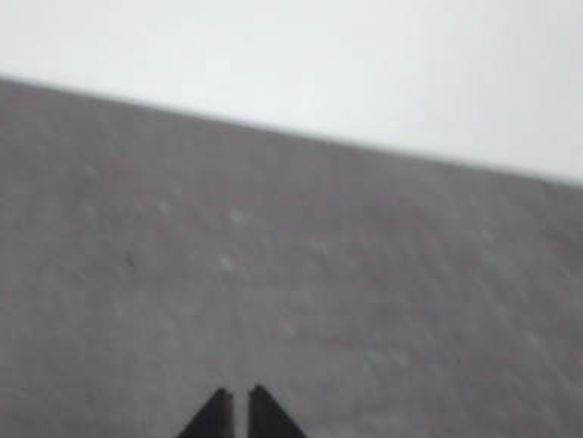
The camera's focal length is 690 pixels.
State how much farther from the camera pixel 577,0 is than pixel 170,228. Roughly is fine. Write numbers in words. Twenty centimetres.
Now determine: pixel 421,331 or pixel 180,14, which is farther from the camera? Pixel 180,14.
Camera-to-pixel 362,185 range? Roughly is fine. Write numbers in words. Seventy-three centimetres.
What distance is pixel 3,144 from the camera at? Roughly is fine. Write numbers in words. Fifty-nine centimetres.
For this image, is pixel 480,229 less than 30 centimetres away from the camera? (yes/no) No.
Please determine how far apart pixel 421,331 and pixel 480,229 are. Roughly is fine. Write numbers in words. Twenty-one centimetres.
